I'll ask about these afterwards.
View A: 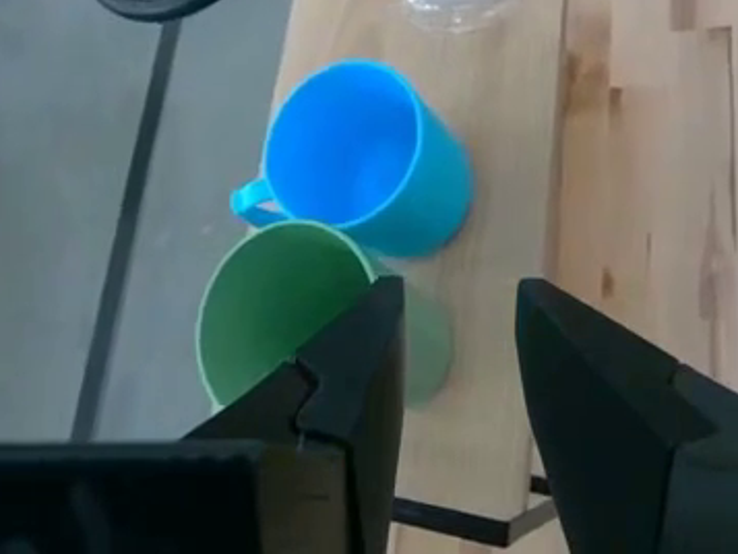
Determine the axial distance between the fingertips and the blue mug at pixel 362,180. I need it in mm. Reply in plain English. Around 288 mm to go.
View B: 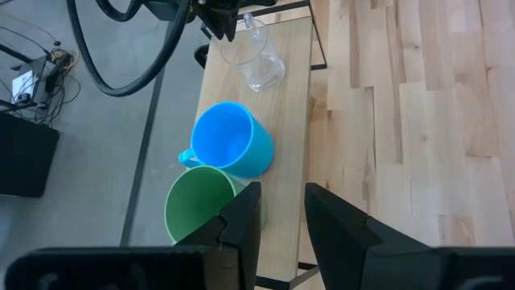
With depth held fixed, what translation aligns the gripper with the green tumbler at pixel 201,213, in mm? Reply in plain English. Shift it 82 mm left and 127 mm down.
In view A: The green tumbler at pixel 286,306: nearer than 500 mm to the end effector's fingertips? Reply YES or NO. YES.
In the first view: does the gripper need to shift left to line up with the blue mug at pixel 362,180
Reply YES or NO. YES.
